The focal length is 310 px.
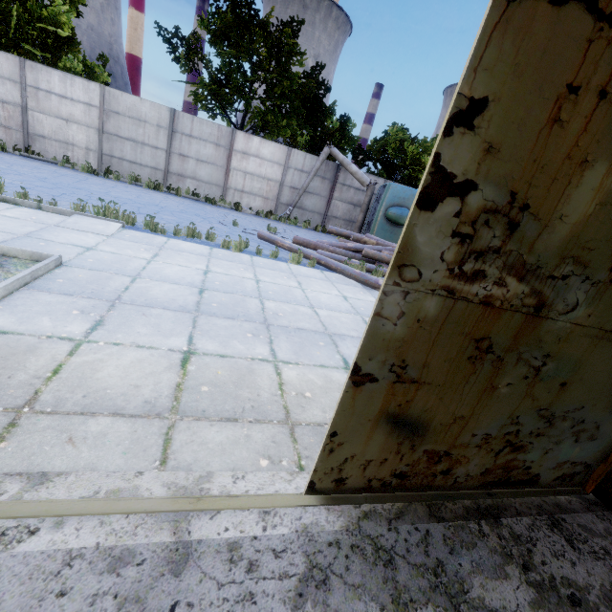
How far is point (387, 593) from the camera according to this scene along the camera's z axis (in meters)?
1.67

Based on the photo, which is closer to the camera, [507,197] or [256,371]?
[507,197]

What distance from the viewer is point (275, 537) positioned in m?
1.78

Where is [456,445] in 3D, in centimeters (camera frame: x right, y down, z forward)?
(108, 100, 220)

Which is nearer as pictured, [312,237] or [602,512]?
[602,512]

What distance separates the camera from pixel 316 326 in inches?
197

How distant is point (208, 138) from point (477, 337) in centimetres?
1709

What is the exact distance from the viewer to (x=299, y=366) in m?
3.73

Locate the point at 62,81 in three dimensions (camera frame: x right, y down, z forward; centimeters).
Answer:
(-1051, -969, 1322)

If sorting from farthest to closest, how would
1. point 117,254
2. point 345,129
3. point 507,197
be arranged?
1. point 345,129
2. point 117,254
3. point 507,197

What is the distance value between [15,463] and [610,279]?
3788 millimetres

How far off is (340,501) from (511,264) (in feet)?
6.02

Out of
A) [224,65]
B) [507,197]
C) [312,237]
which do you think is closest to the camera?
[507,197]

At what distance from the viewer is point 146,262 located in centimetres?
557

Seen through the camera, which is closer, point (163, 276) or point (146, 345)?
point (146, 345)

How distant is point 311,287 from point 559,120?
5.66 metres

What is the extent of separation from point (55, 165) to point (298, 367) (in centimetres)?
1596

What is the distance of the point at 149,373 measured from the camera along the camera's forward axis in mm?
2908

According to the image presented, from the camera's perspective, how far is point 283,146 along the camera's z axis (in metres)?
16.2

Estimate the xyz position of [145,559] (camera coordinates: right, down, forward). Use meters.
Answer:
(-0.80, 1.26, 1.52)

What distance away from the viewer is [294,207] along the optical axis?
16984mm

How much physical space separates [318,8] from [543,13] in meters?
99.9

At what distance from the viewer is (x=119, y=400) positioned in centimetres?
252
